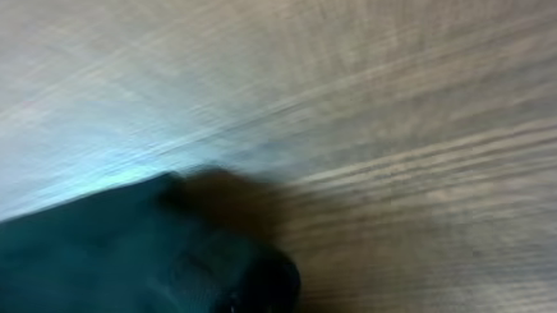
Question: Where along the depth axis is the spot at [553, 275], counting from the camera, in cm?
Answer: about 10.3 cm

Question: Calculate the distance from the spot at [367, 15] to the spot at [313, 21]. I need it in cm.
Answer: about 1.6 cm

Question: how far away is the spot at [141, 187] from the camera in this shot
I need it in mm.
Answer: about 145 mm

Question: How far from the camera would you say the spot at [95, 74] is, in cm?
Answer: about 16.1 cm

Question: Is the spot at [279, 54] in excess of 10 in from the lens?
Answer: no

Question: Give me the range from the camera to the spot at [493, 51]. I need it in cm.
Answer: about 11.1 cm

